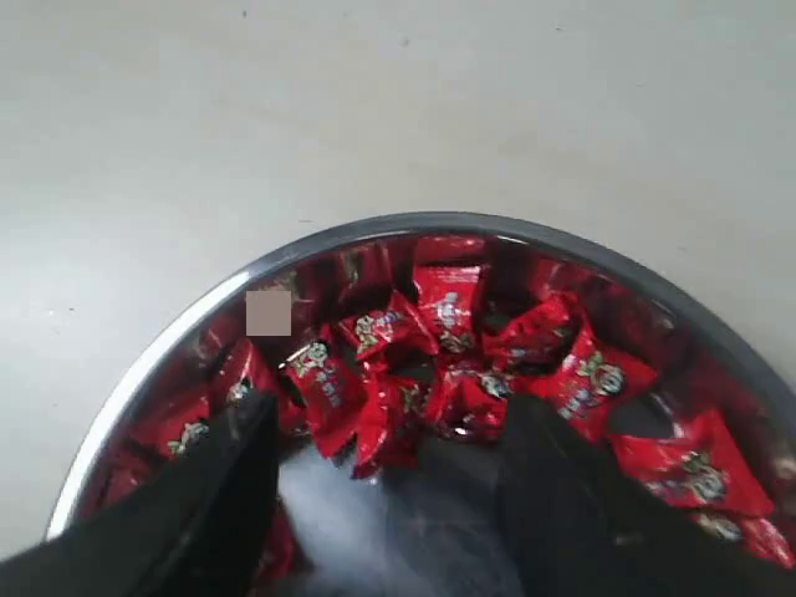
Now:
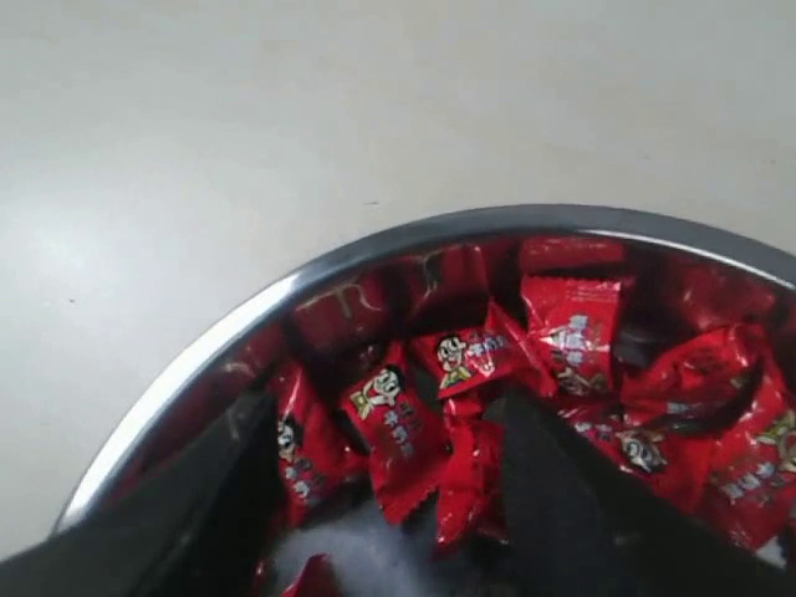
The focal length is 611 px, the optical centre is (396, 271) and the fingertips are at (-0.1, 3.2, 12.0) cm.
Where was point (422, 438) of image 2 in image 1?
[345, 391]
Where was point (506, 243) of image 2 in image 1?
[405, 242]
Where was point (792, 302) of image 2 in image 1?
[600, 278]
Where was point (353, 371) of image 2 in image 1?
[293, 346]
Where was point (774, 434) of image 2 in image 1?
[587, 368]
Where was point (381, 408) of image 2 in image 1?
[313, 370]
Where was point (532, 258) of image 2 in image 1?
[422, 253]
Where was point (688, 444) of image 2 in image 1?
[531, 381]
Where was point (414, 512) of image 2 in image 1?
[343, 448]
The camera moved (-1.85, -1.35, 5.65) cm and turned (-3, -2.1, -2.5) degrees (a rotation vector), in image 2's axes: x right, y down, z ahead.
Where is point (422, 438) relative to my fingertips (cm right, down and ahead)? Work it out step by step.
In image 1: (345, 391)
Lens distortion: small
With the camera's turn undone = (345, 391) rotated by (3, 2.1, 2.5) degrees = (363, 356)
Disparity in y = 356 − 438 = -82 px
Pixels from centre = 356 − 271 = 85 px
Depth = (focal length × move down − pixels from centre × move ahead) ÷ disparity = (611 × (-1.35) − 85 × 5.65) ÷ (-82) = (-824.85 − 480.25) ÷ (-82) = -1305.1 ÷ (-82) = 15.9 cm
Right of the camera = (x − centre x) × depth ÷ focal length = (422 − 396) × 15.9 ÷ 611 = 0.7 cm
Down from the camera = (y − centre y) × depth ÷ focal length = (438 − 271) × 15.9 ÷ 611 = 4.3 cm
Offset = (right, down, depth) − fingertips = (0.7, 4.3, 15.9) − (-0.1, 3.2, 12.0) = (0.8, 1.1, 3.9) cm
Between the fingers? no
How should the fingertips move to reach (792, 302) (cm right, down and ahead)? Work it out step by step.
In image 1: (600, 278)
Lens distortion: small
With the camera's turn undone = (600, 278) rotated by (3, 2.1, 2.5) degrees = (625, 255)
Disparity in x = 625 − 792 = -167 px
Pixels from centre = 625 − 396 = 229 px
Depth = (focal length × move right − pixels from centre × move ahead) ÷ disparity = (611 × (-1.85) − 229 × 5.65) ÷ (-167) = (-1130.35 − 1293.85) ÷ (-167) = -2424.2 ÷ (-167) = 14.5 cm
Right of the camera = (x − centre x) × depth ÷ focal length = (792 − 396) × 14.5 ÷ 611 = 9.4 cm
Down from the camera = (y − centre y) × depth ÷ focal length = (302 − 271) × 14.5 ÷ 611 = 0.7 cm
Offset = (right, down, depth) − fingertips = (9.4, 0.7, 14.5) − (-0.1, 3.2, 12.0) = (9.5, -2.5, 2.5) cm
Between the fingers? no
